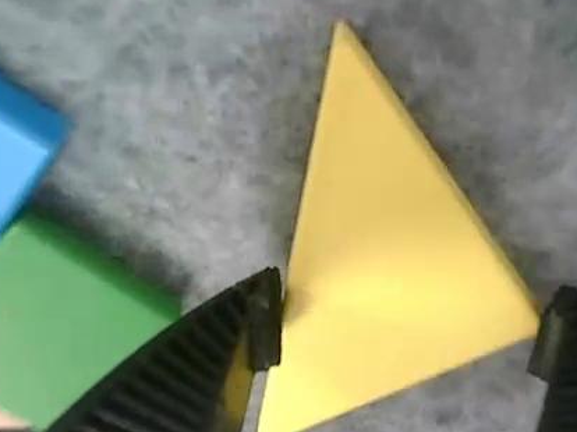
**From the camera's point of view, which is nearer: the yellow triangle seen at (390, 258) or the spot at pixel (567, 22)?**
the spot at pixel (567, 22)

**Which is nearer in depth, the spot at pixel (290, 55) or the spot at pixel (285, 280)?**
the spot at pixel (290, 55)

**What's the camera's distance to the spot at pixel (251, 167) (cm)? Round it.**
11 centimetres

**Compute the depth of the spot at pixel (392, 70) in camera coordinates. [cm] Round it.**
10 centimetres

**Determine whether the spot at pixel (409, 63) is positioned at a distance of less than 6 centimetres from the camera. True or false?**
false

